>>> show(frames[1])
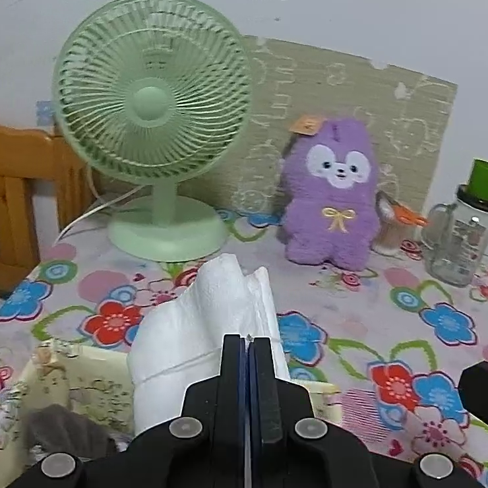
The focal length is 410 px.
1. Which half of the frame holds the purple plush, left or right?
right
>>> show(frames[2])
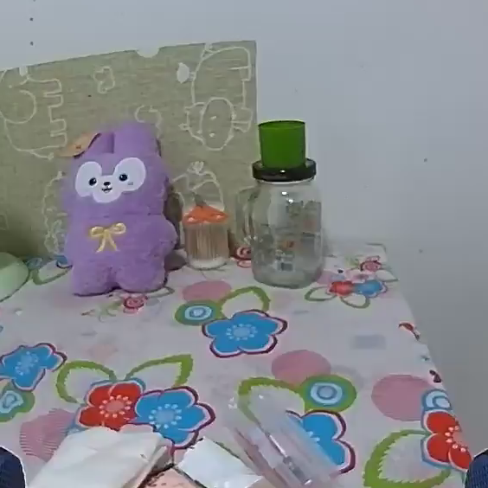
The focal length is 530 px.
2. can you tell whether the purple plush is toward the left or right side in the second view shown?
left
